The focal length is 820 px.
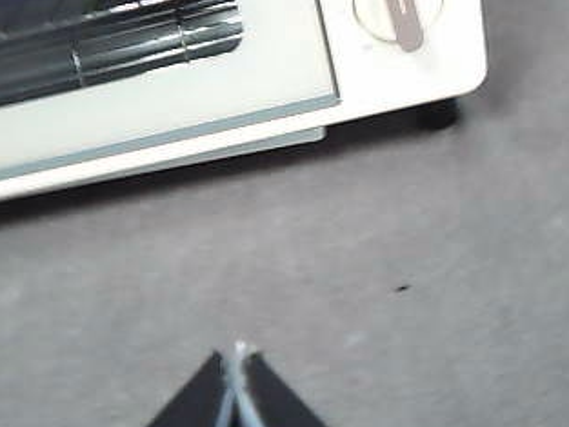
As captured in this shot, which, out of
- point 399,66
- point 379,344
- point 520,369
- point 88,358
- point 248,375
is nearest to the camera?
point 248,375

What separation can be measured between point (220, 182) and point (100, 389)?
0.134 metres

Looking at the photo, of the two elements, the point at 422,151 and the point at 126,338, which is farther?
the point at 422,151

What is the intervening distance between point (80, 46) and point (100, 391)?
0.151m

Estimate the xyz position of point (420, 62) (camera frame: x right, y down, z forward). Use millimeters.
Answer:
(59, -65, 359)

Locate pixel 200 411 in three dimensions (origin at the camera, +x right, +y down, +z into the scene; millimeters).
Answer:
(-11, 25, 104)

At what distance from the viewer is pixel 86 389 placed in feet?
1.007

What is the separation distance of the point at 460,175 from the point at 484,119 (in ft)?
0.154

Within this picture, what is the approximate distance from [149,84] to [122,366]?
0.128 meters

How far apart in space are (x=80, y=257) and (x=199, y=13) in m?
0.125

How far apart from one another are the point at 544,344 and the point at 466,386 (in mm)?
31

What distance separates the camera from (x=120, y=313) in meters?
0.339

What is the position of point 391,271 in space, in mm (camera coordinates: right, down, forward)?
(42, 23, 325)

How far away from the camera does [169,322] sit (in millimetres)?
328

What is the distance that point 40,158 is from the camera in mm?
384

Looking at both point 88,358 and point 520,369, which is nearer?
point 520,369

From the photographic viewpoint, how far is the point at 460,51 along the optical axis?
0.358 metres

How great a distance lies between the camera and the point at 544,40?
17.76 inches

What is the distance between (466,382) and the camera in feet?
0.895

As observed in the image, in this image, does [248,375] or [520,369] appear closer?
[248,375]

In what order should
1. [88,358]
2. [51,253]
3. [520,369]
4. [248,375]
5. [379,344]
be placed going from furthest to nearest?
1. [51,253]
2. [88,358]
3. [379,344]
4. [520,369]
5. [248,375]

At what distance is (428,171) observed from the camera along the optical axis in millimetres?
374

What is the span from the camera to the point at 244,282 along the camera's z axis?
1.112 ft
